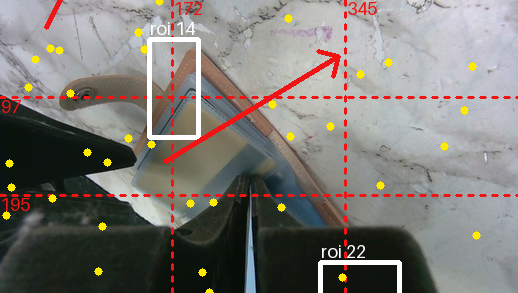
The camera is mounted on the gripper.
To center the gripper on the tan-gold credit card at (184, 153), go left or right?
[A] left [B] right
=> [A] left
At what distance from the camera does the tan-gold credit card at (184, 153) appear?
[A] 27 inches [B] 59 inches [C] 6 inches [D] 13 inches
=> [C] 6 inches
